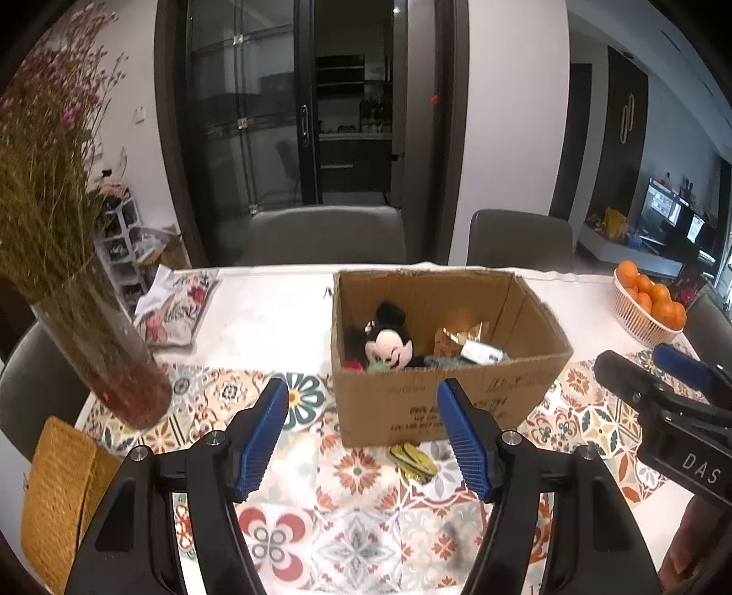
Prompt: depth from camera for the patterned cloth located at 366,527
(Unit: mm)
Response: Depth: 232 mm.

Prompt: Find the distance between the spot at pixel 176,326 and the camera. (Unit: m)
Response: 0.401 m, roughly.

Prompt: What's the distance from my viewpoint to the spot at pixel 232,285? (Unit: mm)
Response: About 563 mm.

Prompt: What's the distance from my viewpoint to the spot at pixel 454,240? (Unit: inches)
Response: 56.9 in.

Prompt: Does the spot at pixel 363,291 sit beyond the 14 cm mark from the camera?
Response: yes

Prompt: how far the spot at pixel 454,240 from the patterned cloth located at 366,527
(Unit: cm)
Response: It comes to 144.7 cm.

